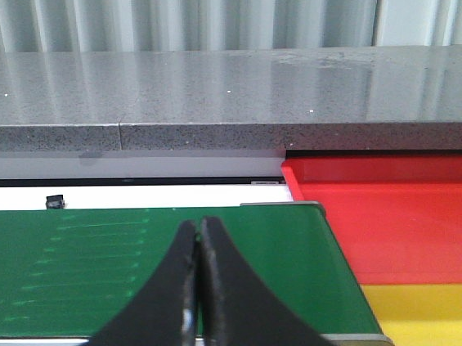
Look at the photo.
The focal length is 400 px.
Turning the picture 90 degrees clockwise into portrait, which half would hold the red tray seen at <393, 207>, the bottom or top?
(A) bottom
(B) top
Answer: (A)
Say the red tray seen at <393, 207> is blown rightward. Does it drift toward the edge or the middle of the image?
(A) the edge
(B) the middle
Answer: (A)
